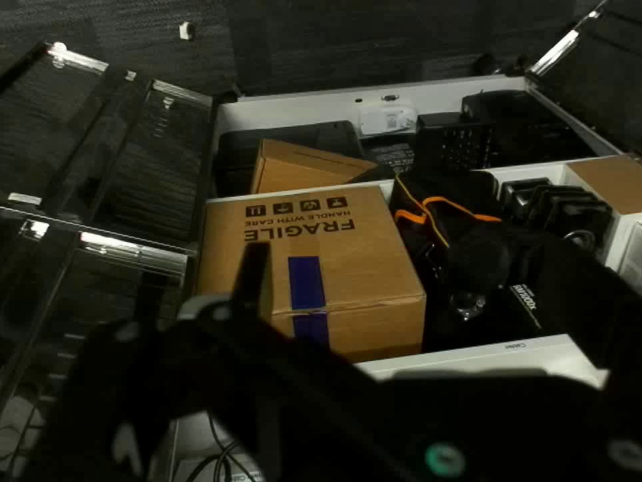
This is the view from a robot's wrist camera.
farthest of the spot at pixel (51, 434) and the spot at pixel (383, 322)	The spot at pixel (383, 322).
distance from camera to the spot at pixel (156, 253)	27 inches.
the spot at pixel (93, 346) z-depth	4 inches.
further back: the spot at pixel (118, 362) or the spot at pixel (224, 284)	The spot at pixel (224, 284).
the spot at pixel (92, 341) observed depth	4 inches.
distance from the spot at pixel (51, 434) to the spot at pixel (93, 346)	1 inch.
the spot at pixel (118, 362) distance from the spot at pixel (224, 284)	25 inches.
